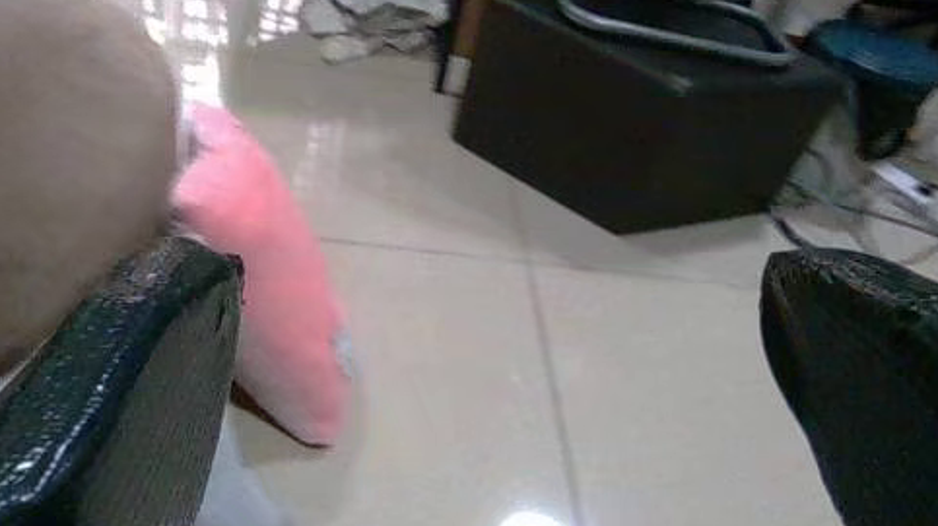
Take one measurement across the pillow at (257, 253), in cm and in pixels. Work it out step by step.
Physical span ≈ 40.4 cm
Endpoints: (203, 104), (327, 446)
Apparent span = √((327 - 203)² + (446 - 104)²) = 364 px
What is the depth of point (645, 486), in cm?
93.8
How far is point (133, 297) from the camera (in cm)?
7.7
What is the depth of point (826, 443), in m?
0.089
